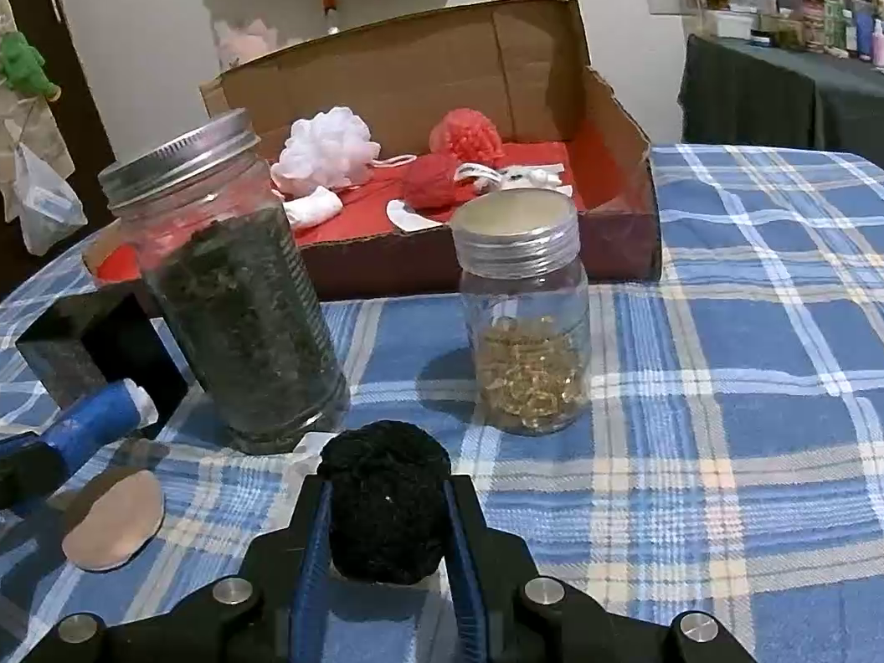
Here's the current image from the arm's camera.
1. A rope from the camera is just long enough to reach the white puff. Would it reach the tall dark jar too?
yes
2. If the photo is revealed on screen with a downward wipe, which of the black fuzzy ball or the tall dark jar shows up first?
the tall dark jar
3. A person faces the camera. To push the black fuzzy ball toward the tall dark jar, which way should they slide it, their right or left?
right
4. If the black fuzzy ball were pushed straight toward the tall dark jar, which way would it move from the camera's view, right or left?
left
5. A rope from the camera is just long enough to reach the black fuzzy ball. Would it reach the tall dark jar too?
no
